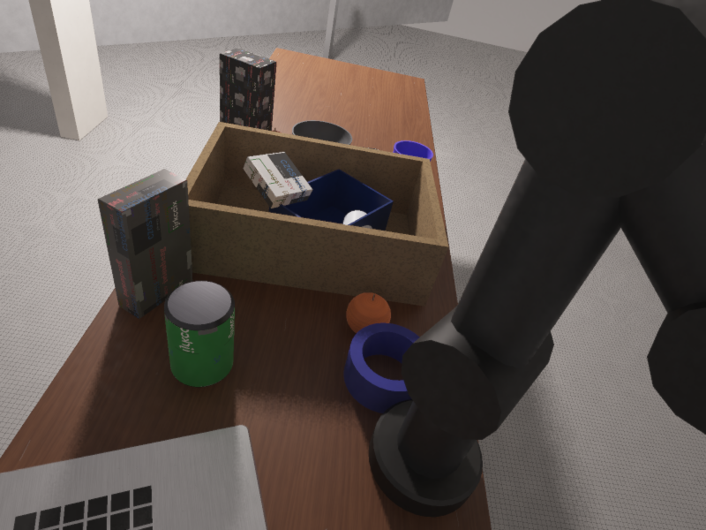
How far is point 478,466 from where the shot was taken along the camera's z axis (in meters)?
0.509

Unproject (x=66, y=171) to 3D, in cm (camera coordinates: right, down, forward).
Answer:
(-113.0, -36.7, 185.7)

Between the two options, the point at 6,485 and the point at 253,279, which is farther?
the point at 253,279

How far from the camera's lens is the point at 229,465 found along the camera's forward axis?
485 millimetres

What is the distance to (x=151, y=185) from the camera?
1.821 ft

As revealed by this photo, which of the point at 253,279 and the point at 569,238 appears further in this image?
the point at 253,279

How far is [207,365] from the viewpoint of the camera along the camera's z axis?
533 millimetres

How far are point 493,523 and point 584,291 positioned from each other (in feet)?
3.578

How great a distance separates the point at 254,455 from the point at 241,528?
79 millimetres

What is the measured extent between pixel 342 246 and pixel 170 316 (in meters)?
0.258

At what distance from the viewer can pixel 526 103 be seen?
0.254m

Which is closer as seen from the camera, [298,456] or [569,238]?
[569,238]

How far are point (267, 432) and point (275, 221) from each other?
0.270 meters

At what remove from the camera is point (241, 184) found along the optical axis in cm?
88.5

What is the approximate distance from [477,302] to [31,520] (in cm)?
43.1

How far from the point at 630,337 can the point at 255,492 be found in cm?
166.7

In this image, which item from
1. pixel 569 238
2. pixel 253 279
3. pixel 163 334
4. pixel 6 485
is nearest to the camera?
pixel 569 238

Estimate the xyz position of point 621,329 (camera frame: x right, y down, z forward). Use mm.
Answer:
(993, 240, 1738)

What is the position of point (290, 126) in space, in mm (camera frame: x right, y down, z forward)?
(-149, -331, 1128)

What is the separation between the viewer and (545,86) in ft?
0.801

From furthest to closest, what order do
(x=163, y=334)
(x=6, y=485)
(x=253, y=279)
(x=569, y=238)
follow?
(x=253, y=279) > (x=163, y=334) > (x=6, y=485) > (x=569, y=238)

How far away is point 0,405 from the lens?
3.661 feet

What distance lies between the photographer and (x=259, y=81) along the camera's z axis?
0.930 m
